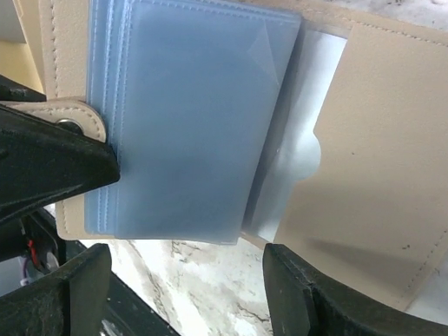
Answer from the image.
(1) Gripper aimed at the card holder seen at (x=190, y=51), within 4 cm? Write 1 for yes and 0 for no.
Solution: 0
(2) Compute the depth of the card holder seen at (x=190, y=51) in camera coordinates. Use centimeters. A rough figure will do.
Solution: 11
